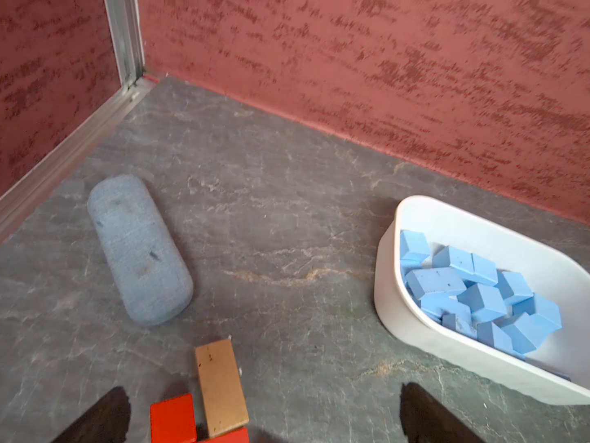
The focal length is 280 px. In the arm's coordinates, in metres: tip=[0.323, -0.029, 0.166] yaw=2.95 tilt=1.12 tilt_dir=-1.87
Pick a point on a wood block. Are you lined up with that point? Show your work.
Wood block: at (221, 386)
Where the gripper would land if it went straight down: (227, 430)
Gap right in the image: about -0.006 m
Gap up in the image: about 0.026 m
Image right, in the arm's axes = (cos(yaw), sin(yaw)) = (cos(2.95), sin(2.95)) = (-0.982, 0.190)
Image up, in the arm's axes = (-sin(yaw), cos(yaw)) = (-0.190, -0.982)
Move = gap right * image right + gap up * image up = -0.006 * (-0.982, 0.190) + 0.026 * (-0.190, -0.982) = (0.001, -0.027) m
New position = tip + move = (0.323, -0.029) + (0.001, -0.027) = (0.324, -0.056) m
Distance to move = sqrt(0.001^2 + (-0.027)^2) = 0.027 m
Lined up (within 0.02 m)? 0.027 >= 0.02, so no
